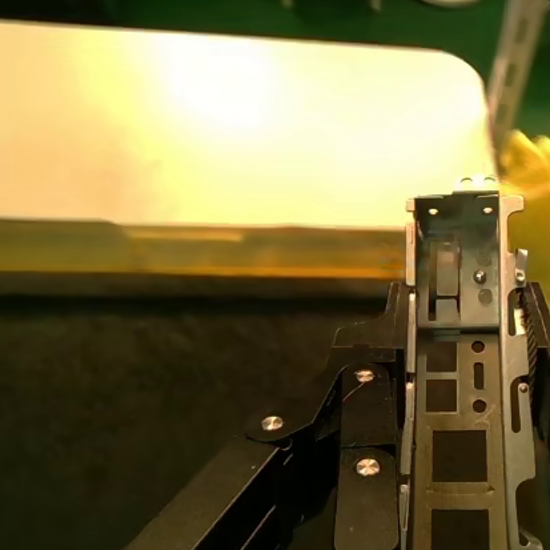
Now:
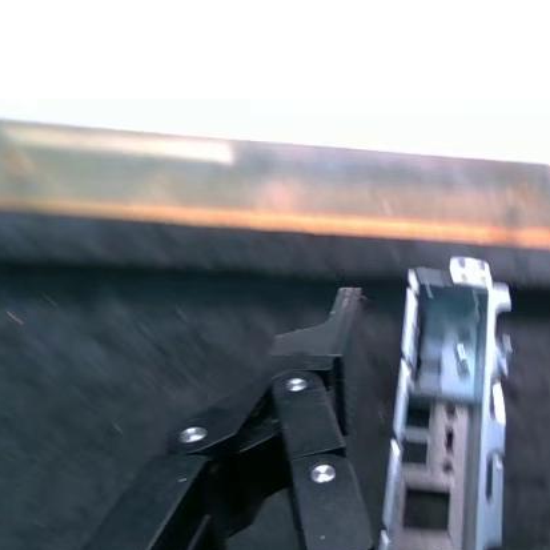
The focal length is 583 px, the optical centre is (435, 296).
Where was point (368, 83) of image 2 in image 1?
[319, 186]
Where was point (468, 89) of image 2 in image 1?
[379, 185]
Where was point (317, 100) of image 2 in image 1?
[290, 199]
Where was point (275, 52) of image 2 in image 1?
[265, 171]
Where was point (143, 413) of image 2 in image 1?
[206, 365]
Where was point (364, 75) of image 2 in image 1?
[317, 181]
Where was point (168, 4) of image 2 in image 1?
[203, 146]
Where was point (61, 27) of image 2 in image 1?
[145, 165]
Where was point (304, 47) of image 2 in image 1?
[282, 166]
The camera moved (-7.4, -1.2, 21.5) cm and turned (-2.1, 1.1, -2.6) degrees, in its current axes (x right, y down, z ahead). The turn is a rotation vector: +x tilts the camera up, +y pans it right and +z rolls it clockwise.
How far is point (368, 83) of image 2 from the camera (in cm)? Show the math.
In image 1: (319, 186)
Lens distortion: small
Without the rotation = (319, 186) rotated by (2.1, -1.1, 2.6) degrees = (312, 158)
Disparity in y = 158 - 83 = 75 px
Pixels from centre = 158 - 296 = -138 px
Depth = (focal length × move down - pixels from centre × move ahead) / disparity = (583 × (-1.2) - (-138) × 21.5) / 75 = (-699.6 - (-2967)) / 75 = 2267.4 / 75 = 30.2 cm
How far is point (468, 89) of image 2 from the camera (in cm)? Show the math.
In image 1: (379, 185)
Lens distortion: small
Without the rotation = (379, 185) rotated by (2.1, -1.1, 2.6) degrees = (373, 160)
Disparity in x = 373 - 468 = -95 px
Pixels from centre = 373 - 435 = -62 px
Depth = (focal length × move right - pixels from centre × move ahead) / disparity = (583 × (-7.4) - (-62) × 21.5) / (-95) = (-4314.2 - (-1333)) / (-95) = -2981.2 / (-95) = 31.4 cm
